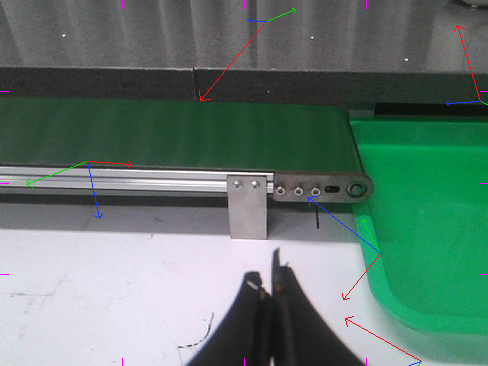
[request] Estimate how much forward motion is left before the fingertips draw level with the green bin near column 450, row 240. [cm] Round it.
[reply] 23
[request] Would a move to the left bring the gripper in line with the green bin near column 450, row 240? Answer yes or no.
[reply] No
